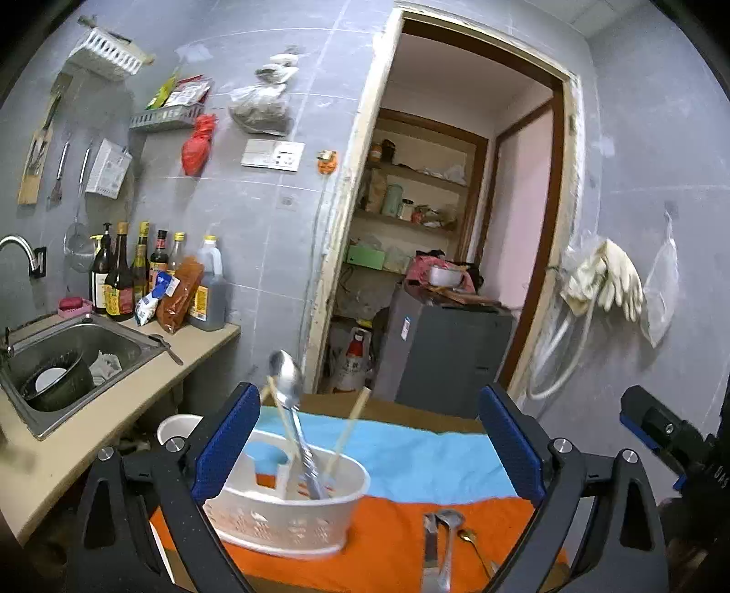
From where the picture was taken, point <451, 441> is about 43.6 centimetres away.
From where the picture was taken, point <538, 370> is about 68.2 centimetres away.
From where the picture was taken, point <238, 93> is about 52.9 centimetres away.
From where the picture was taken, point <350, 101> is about 63.7 centimetres away.
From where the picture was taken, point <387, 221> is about 201.7 centimetres away.
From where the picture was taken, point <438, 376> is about 122.2 centimetres away.
